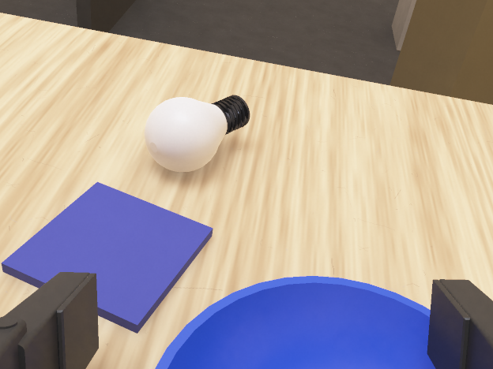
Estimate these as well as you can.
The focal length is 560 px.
Operator: how far is the hand from the tile at the finger tips
[centimeters] No need to be exact. Answer in JSON.
Robot: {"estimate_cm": 8}
Operator: sideways offset the bulb vs gripper
[centimeters] No need to be exact. Answer in JSON. Positive means right.
Robot: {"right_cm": -3}
Operator: Where's the spot at x=321, y=154 relative to the claw, left or right? Answer in JSON.
Robot: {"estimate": "right"}
Operator: What distance lies between the spot at x=333, y=147 and the tips of the gripper in centimeters? No need to be exact. Answer in JSON.
Robot: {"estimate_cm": 15}
Operator: Which side of the fingers is the spot at x=71, y=236 on, and how far over in centimeters? No need to be exact. Answer in JSON. Count right as positive.
Robot: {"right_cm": -7}
Operator: how about the bulb, up or down from the tool axis in the gripper cam? Answer in JSON.
Robot: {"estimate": "up"}
